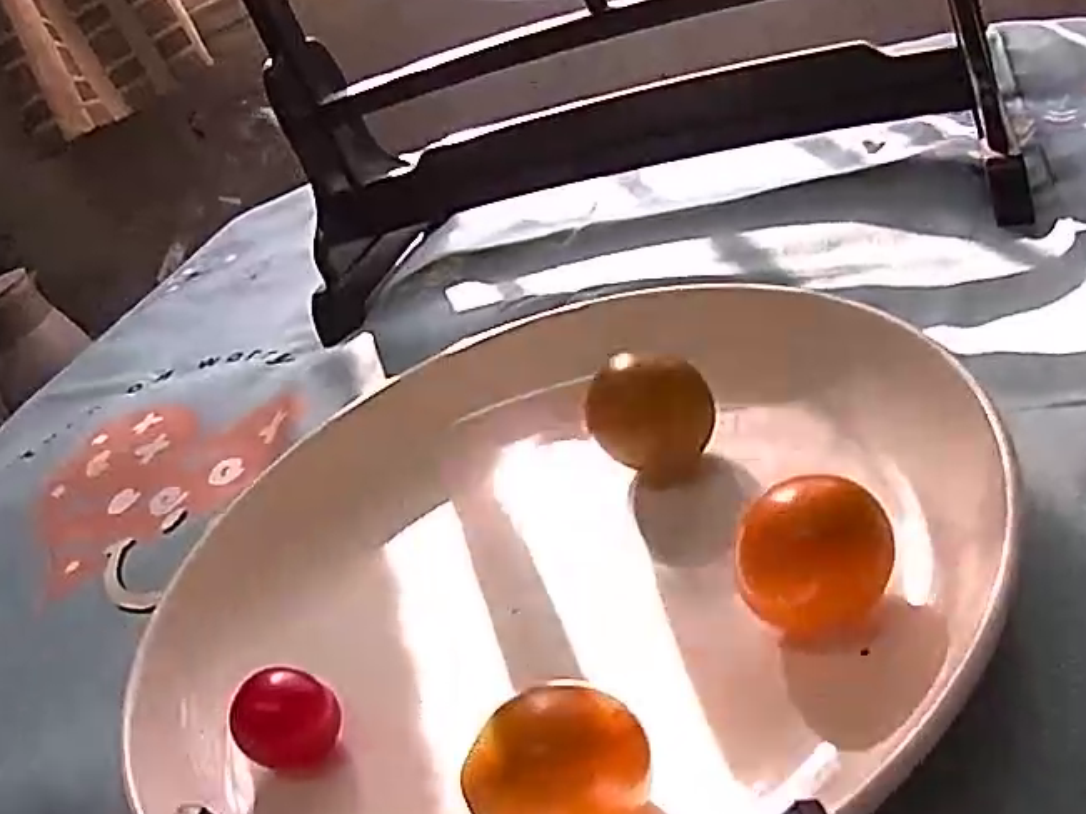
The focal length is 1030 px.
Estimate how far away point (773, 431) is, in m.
0.312
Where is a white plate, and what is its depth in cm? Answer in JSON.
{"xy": [451, 546], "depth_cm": 33.6}
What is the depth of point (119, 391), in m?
0.572
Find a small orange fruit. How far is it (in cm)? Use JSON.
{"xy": [813, 552], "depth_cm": 23.1}
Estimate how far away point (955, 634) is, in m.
0.214
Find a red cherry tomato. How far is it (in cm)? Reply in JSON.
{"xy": [284, 719], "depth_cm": 26.9}
